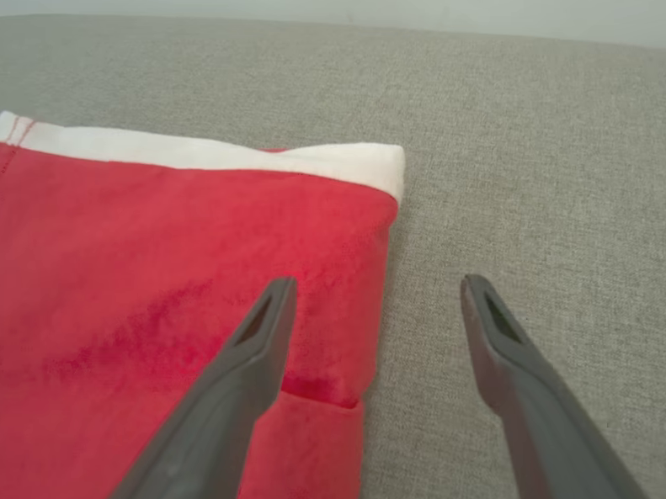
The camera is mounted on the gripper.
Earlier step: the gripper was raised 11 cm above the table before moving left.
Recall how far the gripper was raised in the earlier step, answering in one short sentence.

The gripper was raised 11 cm.

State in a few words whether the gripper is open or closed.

open, holding nothing

Camera-to-red cloth at pixel <106, 313> range, in centimetres? Answer in a sentence.

I'd say 14.7 cm.

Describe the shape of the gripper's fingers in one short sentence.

The fingers are long and narrow, with blunt tips.

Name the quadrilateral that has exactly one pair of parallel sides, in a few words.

a trapezoid (trapezium)

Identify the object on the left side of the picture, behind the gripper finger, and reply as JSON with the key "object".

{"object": "red cloth with a white edge"}

